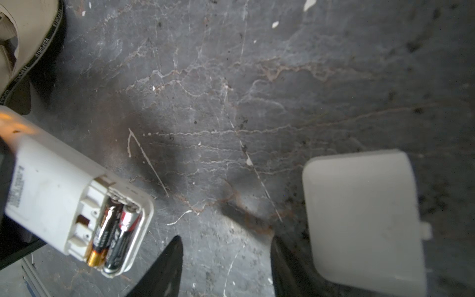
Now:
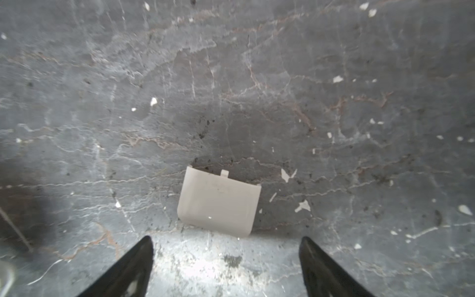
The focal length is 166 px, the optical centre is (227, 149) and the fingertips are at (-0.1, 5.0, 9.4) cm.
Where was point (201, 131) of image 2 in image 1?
[412, 36]
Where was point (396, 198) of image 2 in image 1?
out of view
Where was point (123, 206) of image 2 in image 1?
[255, 164]
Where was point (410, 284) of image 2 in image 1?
out of view
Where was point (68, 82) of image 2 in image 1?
[193, 9]
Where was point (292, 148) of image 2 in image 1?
out of view
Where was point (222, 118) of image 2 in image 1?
out of view
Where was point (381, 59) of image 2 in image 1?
out of view
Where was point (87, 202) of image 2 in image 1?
[215, 155]
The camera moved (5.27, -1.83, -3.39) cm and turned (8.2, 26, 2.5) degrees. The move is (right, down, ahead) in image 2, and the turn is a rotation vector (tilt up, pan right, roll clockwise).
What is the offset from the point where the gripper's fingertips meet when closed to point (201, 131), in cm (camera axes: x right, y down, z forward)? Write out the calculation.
In image 1: (412, 36)
Lens distortion: small
Without the rotation = (412, 36) rotated by (-8.2, -26, -2.5) degrees = (286, 88)
Shift in x = 286 - 201 = 85 px
Pixels from centre = 286 - 227 = 59 px
Depth = (focal length × move right - pixels from centre × move ahead) / shift = (166 × 5.27 - 59 × (-3.39)) / 85 = (874.82 - (-200.01)) / 85 = 1074.83 / 85 = 12.6 cm
Right of the camera = (x - centre x) × depth / focal length = (201 - 227) × 12.6 / 166 = -2.0 cm
Down from the camera = (y - centre y) × depth / focal length = (131 - 149) × 12.6 / 166 = -1.4 cm
From the fingertips = (right, down, depth) - fingertips = (-2.0, -1.4, 12.6) - (-0.1, 5.0, 9.4) = (-1.9, -6.4, 3.2) cm
If I closed now, would that point be between the fingertips? no
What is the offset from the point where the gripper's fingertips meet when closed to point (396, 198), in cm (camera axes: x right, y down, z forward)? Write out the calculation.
In image 1: out of view, so can't triangulate
Depth ≈ 11.8 cm
Right of the camera ≈ 12.1 cm
Down from the camera ≈ 3.3 cm
From the fingertips = (right, down, depth) - fingertips = (12.1, 3.3, 11.8) - (-0.1, 5.0, 9.4) = (12.2, -1.7, 2.4) cm
If I closed now, would that point be between the fingertips? no
